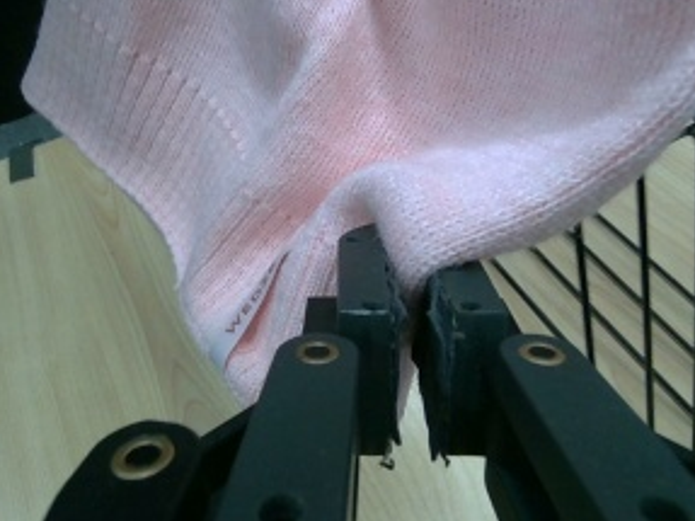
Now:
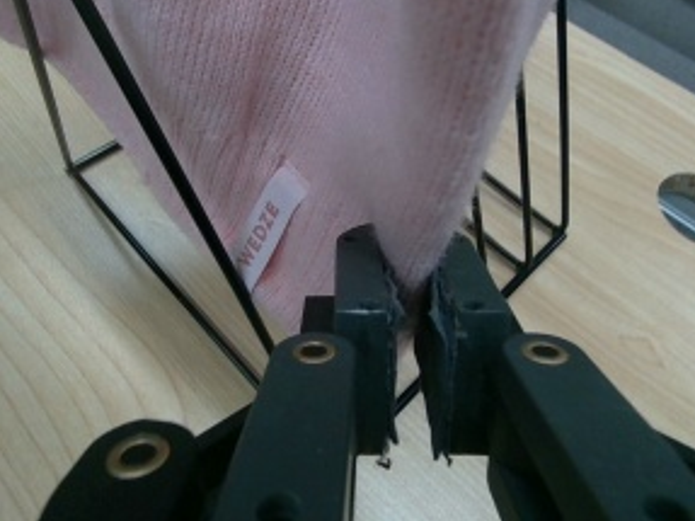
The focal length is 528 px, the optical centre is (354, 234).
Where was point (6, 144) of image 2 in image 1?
hidden
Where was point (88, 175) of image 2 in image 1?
hidden
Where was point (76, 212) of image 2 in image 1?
hidden
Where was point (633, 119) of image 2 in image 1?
out of view
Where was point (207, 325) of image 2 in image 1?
hidden
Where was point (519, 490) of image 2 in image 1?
on the gripper
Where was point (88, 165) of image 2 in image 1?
hidden
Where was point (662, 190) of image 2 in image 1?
out of view
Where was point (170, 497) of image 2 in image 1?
on the gripper
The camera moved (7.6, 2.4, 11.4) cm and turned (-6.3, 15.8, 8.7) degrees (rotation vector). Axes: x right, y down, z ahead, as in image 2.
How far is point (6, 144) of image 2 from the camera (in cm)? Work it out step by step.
Match in image 1: hidden, so can't triangulate
Estimated depth ≈ 26.4 cm
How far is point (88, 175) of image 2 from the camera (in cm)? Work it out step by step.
Match in image 1: hidden, so can't triangulate
Estimated depth ≈ 25.8 cm
